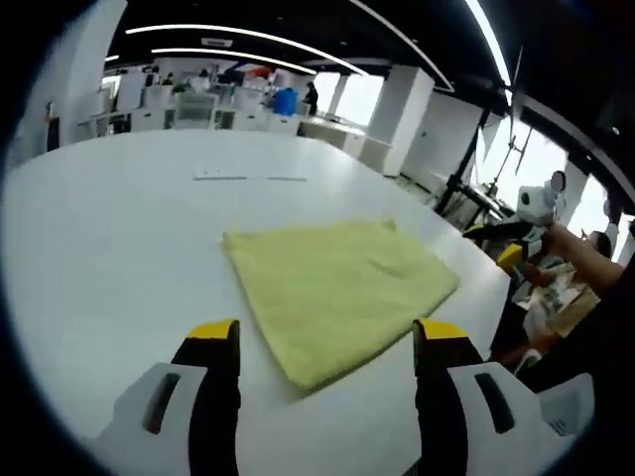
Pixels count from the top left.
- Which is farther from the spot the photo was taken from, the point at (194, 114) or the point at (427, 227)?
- The point at (194, 114).
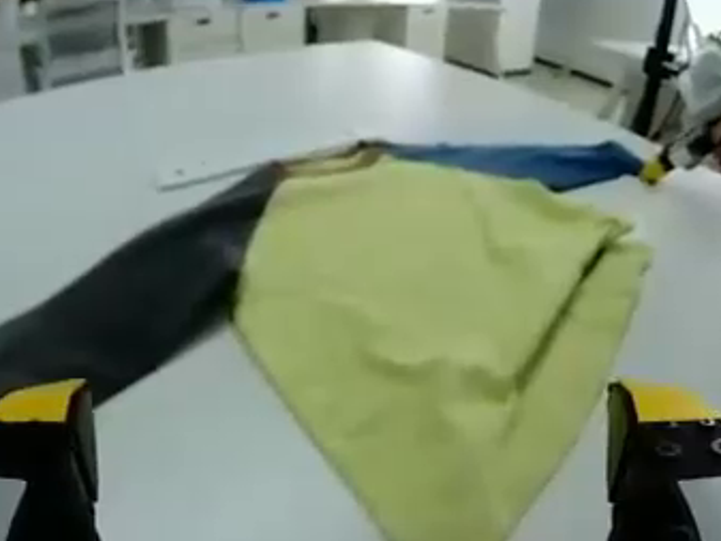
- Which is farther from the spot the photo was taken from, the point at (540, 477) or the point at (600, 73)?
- The point at (600, 73).
